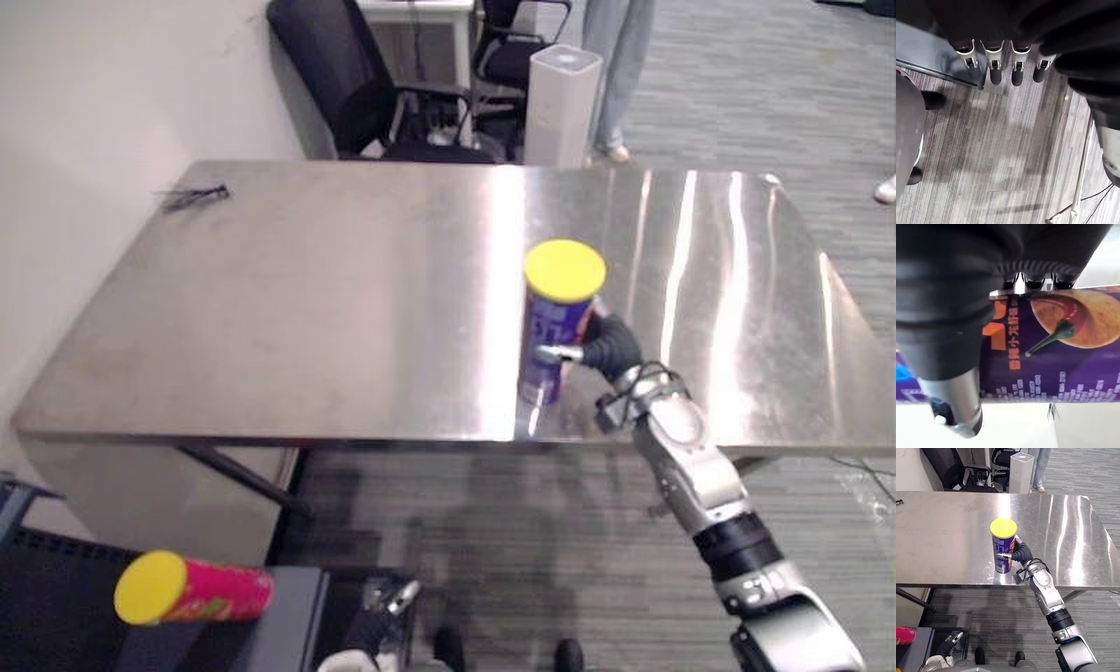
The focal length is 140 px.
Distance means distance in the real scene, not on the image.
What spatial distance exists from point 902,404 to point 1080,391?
112mm

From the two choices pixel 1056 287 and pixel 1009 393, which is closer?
pixel 1009 393

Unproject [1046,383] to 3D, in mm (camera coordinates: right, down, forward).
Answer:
(22, 27, 79)

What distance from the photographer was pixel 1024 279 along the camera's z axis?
0.13 metres

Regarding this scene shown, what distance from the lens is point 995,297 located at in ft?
0.30

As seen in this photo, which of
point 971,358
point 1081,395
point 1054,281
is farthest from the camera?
point 1054,281

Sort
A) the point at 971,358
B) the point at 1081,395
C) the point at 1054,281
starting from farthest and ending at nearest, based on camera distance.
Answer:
the point at 1054,281 → the point at 1081,395 → the point at 971,358

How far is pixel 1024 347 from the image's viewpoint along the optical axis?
0.08m

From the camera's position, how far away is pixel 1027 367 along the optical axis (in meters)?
0.08

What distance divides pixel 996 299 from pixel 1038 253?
0.04 metres

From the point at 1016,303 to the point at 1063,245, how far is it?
0.04 metres

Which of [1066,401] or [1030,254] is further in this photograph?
[1066,401]

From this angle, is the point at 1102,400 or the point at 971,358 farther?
the point at 1102,400

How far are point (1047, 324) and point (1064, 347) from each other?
1.6cm

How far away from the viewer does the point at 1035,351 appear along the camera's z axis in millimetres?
76

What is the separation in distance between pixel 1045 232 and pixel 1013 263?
0.73 inches

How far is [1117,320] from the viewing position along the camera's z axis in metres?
0.08

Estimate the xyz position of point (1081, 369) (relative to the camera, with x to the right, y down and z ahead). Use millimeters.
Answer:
(40, 18, 76)

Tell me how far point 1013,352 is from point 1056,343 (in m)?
0.02

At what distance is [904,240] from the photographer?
3.7 cm

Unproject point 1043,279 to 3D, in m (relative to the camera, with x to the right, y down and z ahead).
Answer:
(0.030, -0.048, 0.123)

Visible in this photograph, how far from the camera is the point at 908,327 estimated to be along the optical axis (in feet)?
0.16

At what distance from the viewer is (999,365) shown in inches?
3.05
